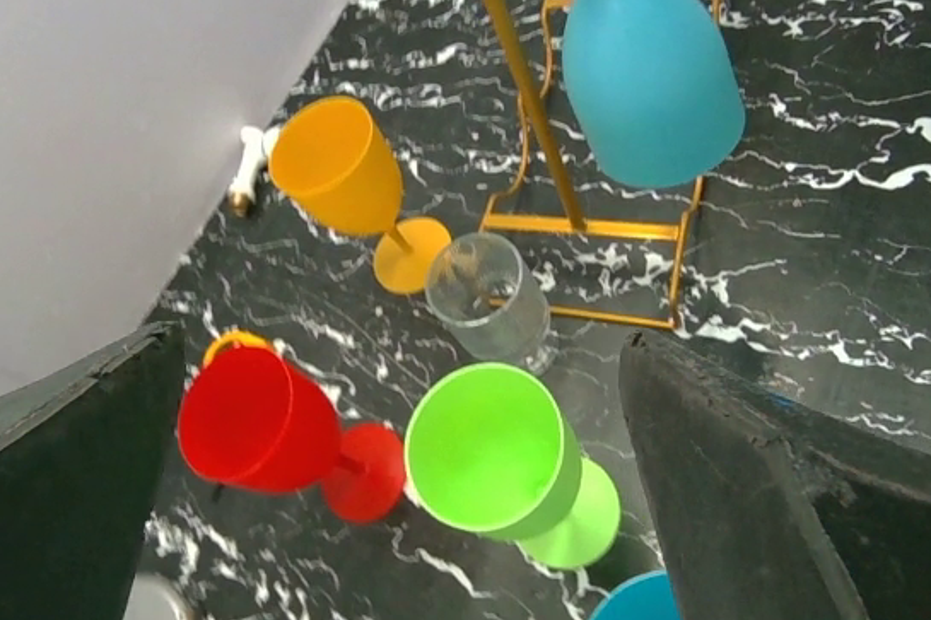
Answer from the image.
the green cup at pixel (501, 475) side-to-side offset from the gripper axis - right: 5.5 cm
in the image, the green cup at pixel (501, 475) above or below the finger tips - below
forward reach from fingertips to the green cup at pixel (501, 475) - 9.2 cm
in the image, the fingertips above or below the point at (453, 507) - above
